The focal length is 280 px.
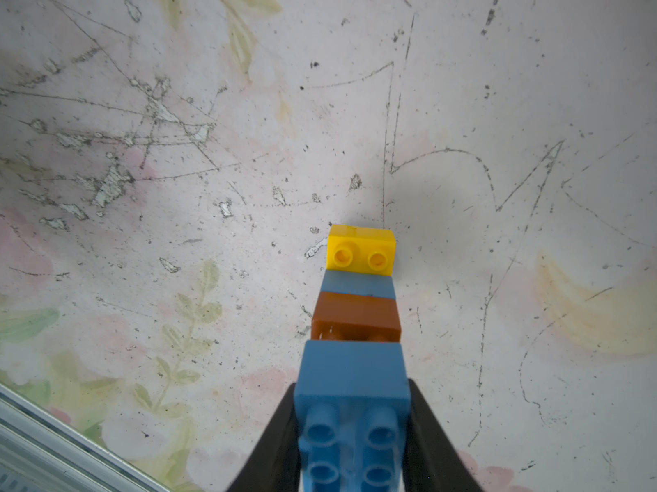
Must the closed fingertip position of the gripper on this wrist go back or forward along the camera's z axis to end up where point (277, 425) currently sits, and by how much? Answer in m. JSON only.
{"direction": "back", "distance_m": 0.020}

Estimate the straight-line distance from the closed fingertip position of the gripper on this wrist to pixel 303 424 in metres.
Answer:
0.023

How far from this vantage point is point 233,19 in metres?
0.155

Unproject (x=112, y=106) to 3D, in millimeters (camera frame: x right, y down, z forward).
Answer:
(-132, -80, 179)

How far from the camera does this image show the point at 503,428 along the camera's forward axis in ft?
0.732

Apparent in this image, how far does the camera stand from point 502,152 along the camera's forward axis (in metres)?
0.158

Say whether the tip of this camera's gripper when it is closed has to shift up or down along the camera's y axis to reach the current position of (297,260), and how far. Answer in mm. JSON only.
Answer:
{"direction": "up", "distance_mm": 40}

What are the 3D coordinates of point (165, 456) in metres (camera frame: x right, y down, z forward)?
(-0.154, 0.187, 0.278)

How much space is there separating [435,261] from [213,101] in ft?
0.556

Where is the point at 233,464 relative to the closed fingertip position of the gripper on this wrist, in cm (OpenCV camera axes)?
(-9.6, 14.5, 17.7)

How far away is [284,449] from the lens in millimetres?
70

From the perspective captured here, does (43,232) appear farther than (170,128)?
Yes

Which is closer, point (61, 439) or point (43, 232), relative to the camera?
point (43, 232)

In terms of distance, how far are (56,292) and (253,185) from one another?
18.2cm

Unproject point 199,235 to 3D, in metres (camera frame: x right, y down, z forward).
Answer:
(-0.089, -0.007, 0.200)

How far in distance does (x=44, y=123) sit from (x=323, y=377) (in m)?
0.235

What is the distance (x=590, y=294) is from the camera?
178 millimetres

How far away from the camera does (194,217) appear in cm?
19.6

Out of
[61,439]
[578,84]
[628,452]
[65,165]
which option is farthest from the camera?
[61,439]

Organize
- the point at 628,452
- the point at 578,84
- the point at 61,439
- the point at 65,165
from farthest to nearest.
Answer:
1. the point at 61,439
2. the point at 628,452
3. the point at 65,165
4. the point at 578,84

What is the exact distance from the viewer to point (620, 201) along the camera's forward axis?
15.7 cm

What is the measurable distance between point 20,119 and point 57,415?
0.244 m

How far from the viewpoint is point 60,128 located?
18.8 centimetres

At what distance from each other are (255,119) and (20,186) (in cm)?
17.4

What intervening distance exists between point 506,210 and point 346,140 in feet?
0.358

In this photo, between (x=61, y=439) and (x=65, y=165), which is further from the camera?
(x=61, y=439)

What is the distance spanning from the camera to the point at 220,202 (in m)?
0.190
